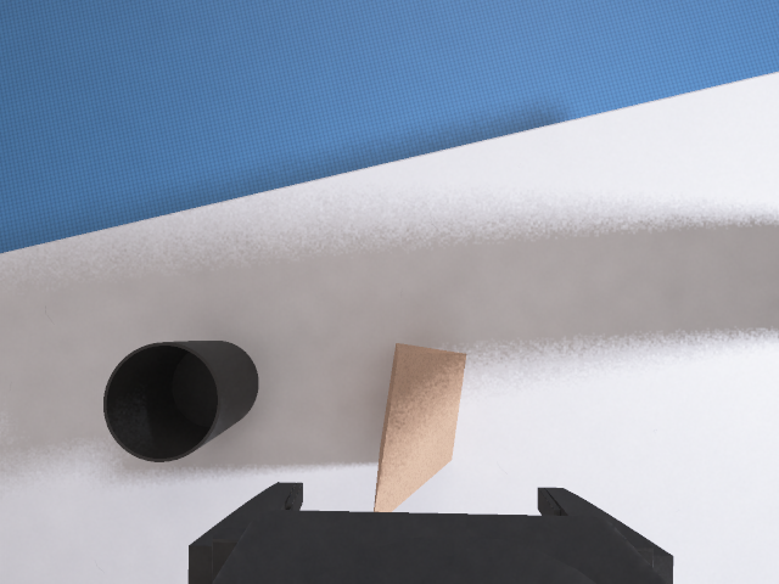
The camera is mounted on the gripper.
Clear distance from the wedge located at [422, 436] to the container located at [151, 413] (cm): 9.5
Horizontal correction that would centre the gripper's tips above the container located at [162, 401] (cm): 14.3
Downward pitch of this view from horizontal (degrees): 85
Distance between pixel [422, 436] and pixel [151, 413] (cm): 18.3
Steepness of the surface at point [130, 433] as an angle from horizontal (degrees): 90
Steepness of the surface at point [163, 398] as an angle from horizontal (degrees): 89
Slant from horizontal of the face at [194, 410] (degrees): 0
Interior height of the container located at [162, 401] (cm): 7.3
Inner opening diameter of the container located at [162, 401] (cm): 6.4
